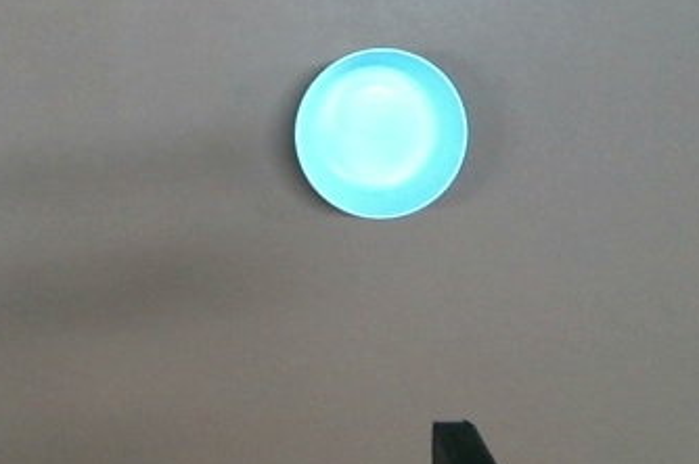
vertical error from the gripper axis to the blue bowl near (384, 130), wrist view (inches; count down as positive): -0.7
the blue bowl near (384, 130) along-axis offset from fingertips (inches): 17.1
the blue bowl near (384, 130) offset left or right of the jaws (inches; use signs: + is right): 4.5
